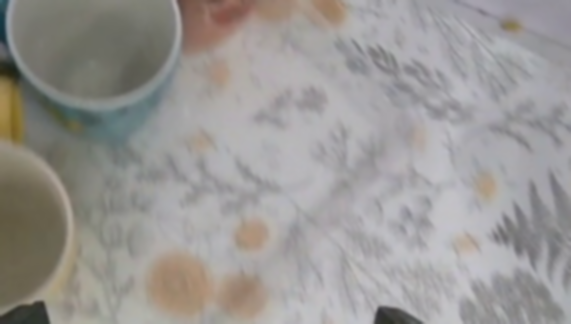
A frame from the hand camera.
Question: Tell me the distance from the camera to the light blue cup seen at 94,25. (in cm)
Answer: 36.2

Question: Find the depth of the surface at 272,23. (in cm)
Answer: 45.3

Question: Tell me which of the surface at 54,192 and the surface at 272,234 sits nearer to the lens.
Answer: surface at 54,192

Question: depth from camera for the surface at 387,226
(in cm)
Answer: 43.7

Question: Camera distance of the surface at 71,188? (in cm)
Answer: 39.0

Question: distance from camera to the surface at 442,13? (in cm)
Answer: 49.0

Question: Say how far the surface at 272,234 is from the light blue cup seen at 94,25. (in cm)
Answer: 16.3

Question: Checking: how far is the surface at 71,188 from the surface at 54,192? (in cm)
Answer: 10.2

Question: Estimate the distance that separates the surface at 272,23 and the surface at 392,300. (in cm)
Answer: 19.8

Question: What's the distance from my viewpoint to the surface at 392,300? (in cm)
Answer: 42.5

